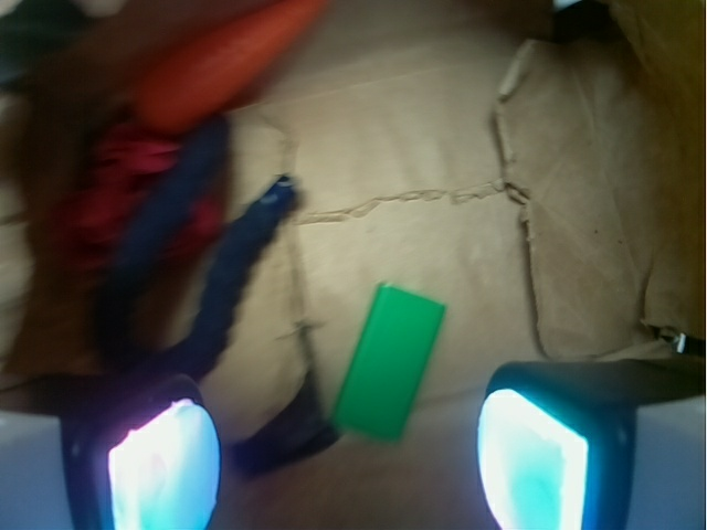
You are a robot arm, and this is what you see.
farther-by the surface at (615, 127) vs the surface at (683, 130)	23 mm
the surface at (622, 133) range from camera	161 mm
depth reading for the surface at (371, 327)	150 mm
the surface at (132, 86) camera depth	154 mm
